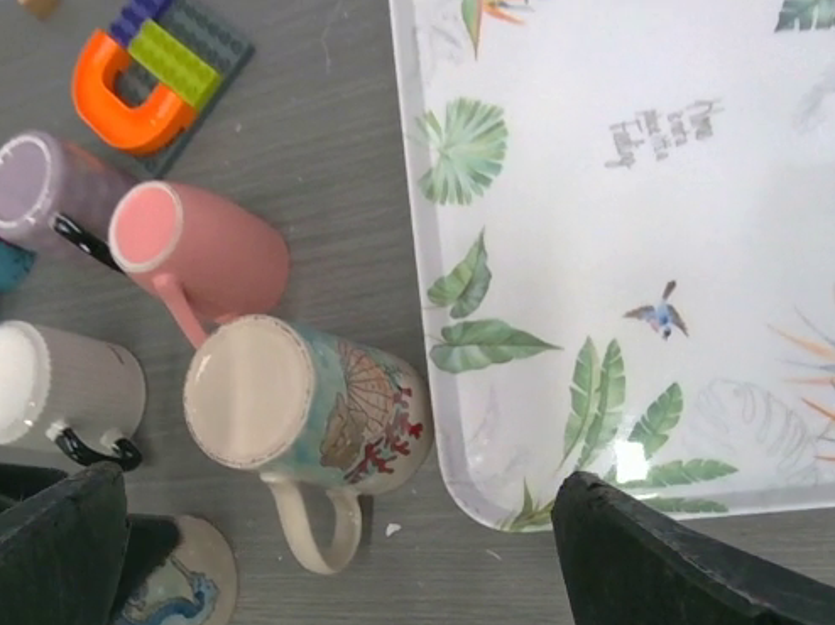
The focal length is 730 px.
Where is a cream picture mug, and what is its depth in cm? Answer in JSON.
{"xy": [171, 612], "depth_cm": 44.1}
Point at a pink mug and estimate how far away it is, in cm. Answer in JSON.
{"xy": [205, 245], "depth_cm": 44.3}
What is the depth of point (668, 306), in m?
0.394
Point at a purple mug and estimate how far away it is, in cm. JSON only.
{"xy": [43, 178], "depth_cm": 51.0}
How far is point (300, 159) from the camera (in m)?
0.522
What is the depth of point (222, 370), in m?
0.355
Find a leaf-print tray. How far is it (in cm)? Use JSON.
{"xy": [727, 188], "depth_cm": 38.8}
